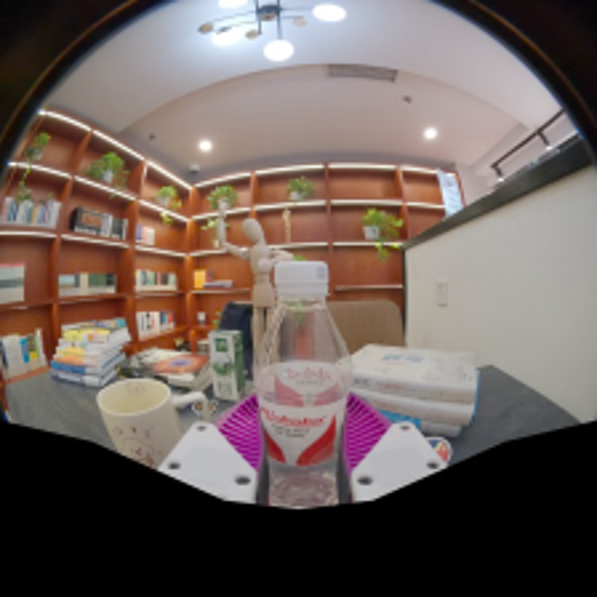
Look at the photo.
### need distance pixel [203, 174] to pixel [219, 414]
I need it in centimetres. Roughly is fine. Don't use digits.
Two hundred seventy-nine centimetres.

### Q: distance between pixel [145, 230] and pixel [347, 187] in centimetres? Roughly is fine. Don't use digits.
Two hundred fourteen centimetres.

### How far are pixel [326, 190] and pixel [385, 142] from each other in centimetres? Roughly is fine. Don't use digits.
Eighty-four centimetres.

